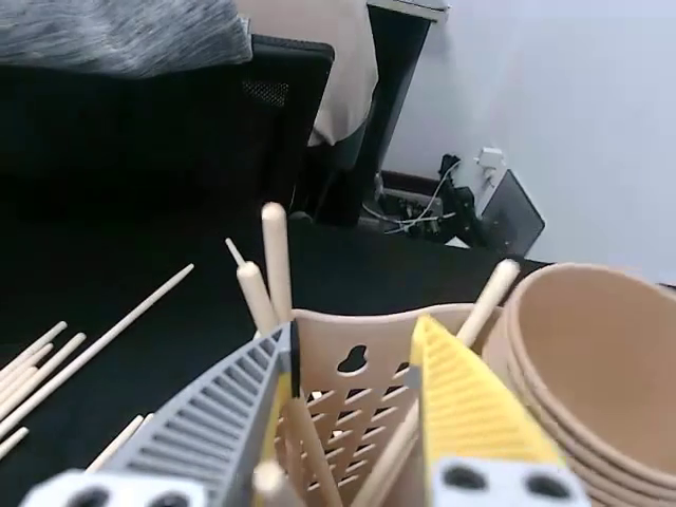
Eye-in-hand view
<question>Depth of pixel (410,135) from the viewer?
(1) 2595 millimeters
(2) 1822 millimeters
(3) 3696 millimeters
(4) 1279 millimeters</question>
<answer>(2) 1822 millimeters</answer>
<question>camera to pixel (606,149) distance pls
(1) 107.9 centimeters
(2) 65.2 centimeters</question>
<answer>(1) 107.9 centimeters</answer>
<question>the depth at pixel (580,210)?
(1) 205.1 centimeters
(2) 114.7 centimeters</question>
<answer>(2) 114.7 centimeters</answer>
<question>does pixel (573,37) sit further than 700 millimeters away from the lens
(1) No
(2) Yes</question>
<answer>(2) Yes</answer>
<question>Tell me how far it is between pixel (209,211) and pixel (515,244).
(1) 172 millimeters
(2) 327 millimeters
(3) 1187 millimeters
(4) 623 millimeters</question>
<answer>(3) 1187 millimeters</answer>
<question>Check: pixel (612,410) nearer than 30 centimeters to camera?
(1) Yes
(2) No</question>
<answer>(1) Yes</answer>
